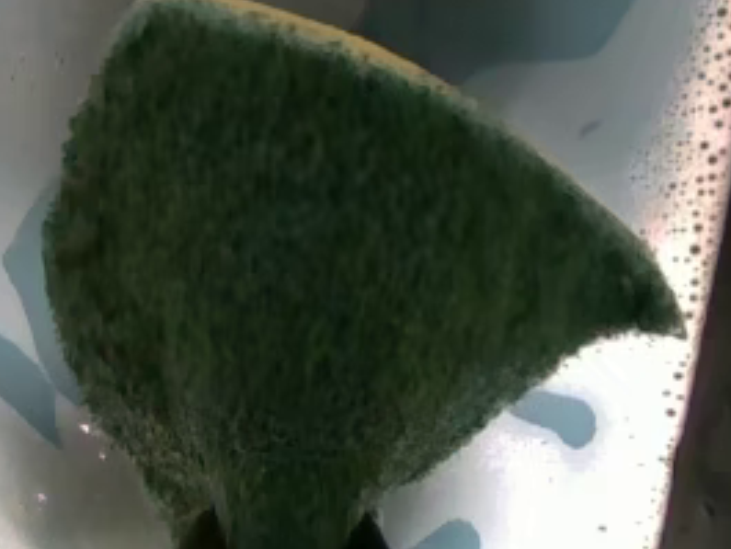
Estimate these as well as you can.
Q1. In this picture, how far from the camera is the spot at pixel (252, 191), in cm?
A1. 8.2cm

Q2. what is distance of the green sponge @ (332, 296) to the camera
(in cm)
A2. 8.2cm

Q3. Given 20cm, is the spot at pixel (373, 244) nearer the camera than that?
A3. yes

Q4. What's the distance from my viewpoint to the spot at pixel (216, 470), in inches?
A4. 3.3in

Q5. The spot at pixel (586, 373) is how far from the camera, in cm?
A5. 14.2cm

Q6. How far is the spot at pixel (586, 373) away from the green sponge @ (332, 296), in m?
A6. 0.071m

